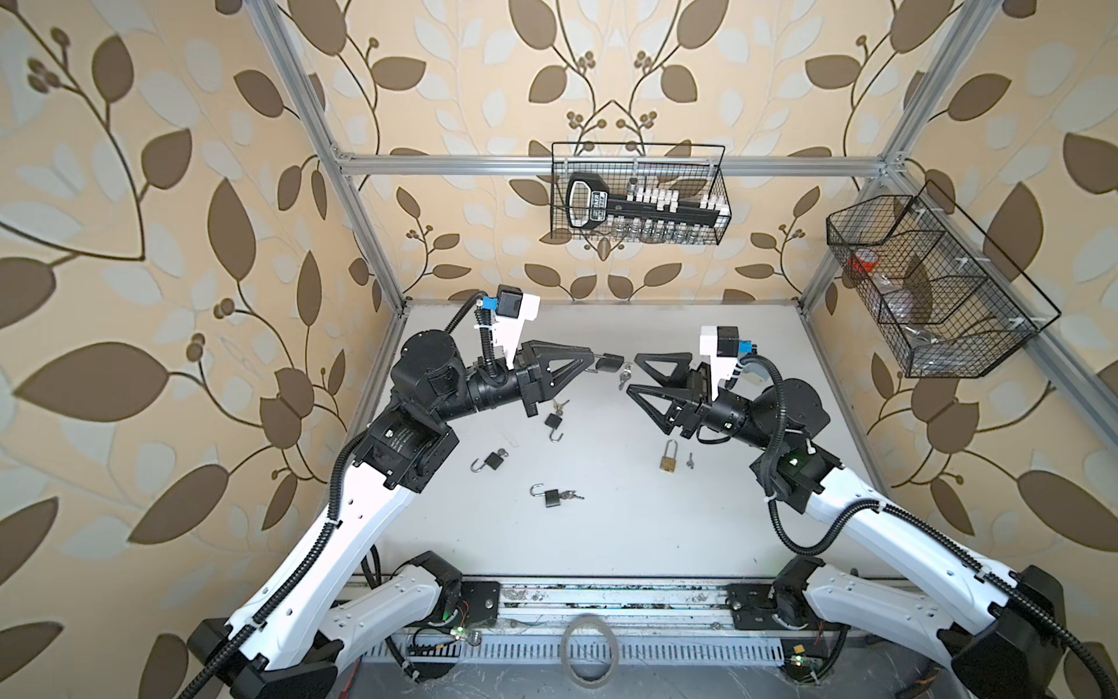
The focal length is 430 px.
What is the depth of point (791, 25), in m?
0.76
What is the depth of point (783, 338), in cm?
115.7
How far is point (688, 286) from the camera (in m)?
1.22
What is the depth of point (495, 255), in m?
1.14
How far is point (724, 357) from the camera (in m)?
0.53
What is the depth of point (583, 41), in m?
0.78
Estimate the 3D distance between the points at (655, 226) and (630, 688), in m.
0.82
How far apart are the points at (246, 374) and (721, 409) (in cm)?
75.7
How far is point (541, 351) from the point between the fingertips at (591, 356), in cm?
7.2
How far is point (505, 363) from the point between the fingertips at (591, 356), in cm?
11.4
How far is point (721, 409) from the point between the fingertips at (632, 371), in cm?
12.5
